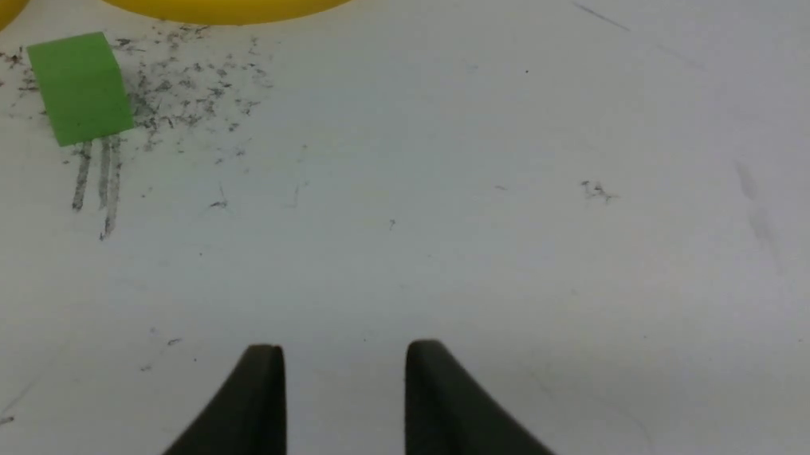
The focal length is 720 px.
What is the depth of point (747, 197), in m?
0.31
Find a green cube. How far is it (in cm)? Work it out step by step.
Pixel: (74, 64)
Endpoints: (67, 38), (95, 138)
Size in pixels = √((95 - 67)² + (138 - 38)²) = 104 px
Real size ≈ 4.7 cm
Distance = focal length · real size / size in pixels = 720 · 4.7 / 104 = 32.5 cm
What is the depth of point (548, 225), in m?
0.30
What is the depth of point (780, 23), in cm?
40.7
